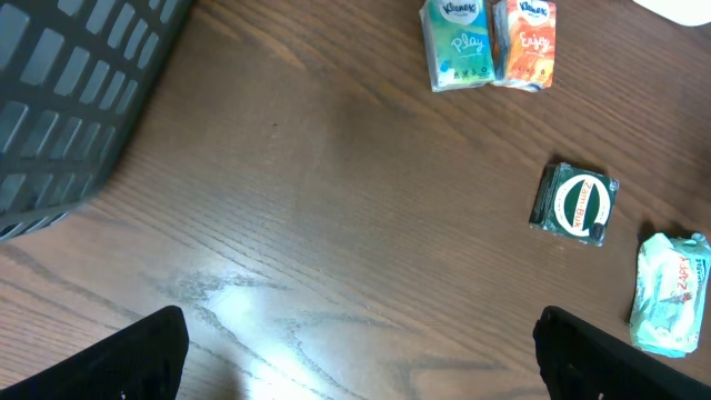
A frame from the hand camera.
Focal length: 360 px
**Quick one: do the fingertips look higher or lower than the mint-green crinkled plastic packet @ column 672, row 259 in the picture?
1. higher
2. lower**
2. lower

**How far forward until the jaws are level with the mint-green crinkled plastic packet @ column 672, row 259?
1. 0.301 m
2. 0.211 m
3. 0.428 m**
2. 0.211 m

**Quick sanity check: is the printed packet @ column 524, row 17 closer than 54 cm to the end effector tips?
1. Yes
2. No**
1. Yes

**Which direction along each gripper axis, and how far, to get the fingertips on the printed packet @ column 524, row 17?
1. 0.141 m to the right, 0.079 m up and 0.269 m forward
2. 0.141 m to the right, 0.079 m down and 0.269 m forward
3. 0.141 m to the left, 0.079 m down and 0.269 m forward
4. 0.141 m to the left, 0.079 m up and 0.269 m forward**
1. 0.141 m to the right, 0.079 m up and 0.269 m forward

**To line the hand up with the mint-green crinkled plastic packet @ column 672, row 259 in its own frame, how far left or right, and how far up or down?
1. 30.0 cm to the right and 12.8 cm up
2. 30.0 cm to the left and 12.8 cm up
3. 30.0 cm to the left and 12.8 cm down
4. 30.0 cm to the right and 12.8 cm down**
4. 30.0 cm to the right and 12.8 cm down

